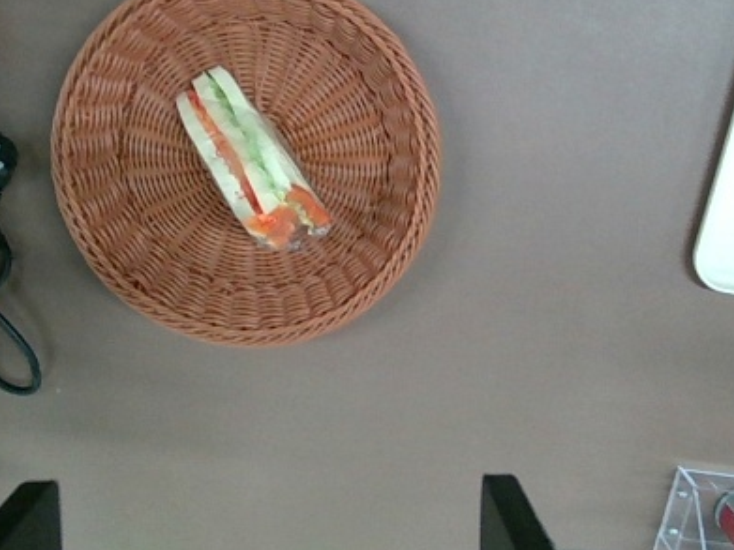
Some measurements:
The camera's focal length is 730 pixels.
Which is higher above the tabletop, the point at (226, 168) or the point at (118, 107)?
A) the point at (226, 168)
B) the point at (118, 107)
A
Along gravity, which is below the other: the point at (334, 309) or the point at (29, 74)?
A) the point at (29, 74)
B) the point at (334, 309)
A
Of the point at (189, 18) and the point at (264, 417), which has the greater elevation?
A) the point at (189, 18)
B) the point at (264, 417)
A
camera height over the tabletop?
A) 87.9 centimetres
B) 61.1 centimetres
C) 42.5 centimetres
B
